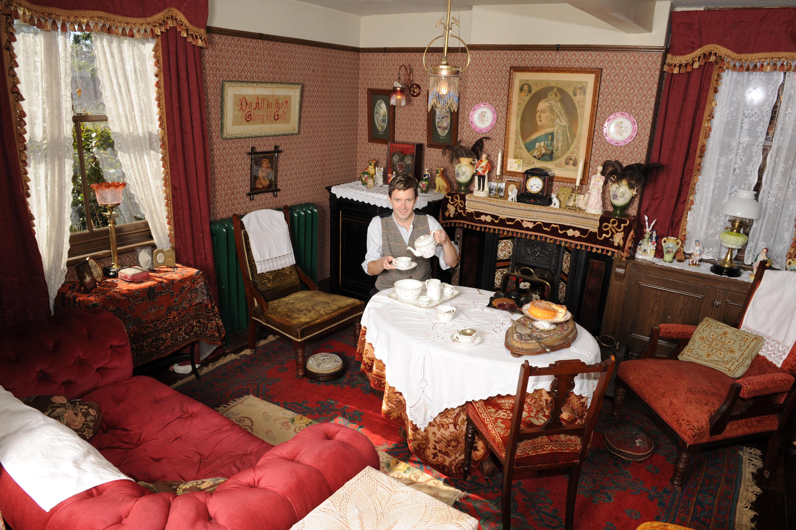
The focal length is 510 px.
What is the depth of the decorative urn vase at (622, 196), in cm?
473.4
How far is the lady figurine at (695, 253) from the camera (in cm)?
453.1
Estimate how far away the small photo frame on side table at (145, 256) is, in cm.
399.6
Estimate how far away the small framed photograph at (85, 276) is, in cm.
346.9
